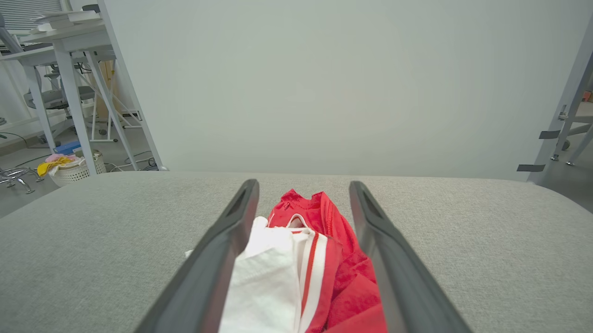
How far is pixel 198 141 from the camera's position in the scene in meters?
0.77

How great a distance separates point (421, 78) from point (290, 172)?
0.44m

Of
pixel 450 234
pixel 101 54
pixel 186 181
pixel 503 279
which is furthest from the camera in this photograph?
pixel 101 54

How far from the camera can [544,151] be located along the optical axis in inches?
21.69

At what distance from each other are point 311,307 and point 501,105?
0.65 m

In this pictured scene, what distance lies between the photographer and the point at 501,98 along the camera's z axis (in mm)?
520

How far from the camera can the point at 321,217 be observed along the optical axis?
0.935 ft

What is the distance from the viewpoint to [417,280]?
6.0 cm

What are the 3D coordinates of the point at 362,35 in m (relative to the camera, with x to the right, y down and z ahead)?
(0.157, -0.307, 0.526)

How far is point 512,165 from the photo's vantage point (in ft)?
1.92

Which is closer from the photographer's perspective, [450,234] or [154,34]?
[450,234]

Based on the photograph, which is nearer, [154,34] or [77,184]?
[77,184]

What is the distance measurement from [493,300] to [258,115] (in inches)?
24.54

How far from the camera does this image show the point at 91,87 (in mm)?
2057

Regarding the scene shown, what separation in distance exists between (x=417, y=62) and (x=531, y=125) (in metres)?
0.32

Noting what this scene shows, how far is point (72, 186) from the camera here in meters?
0.53

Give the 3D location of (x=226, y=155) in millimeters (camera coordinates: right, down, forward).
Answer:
(-236, -37, 773)
